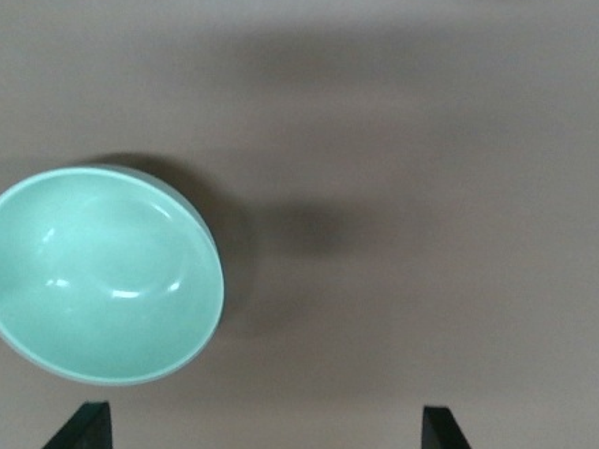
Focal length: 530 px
The distance between the camera and the point at [48, 355] comes out to 0.316 metres.
The distance between the camera and the point at [236, 25] comes out to 0.283 metres.
The distance between the camera and the point at [53, 299] comes out to 0.329 metres.
The distance between the camera and the point at [93, 397] comes out to 0.389 metres.
The distance between the camera and the point at [53, 280] comes out to 0.330 metres.
The distance between the camera and the point at [412, 92] comes out to 0.298 metres.
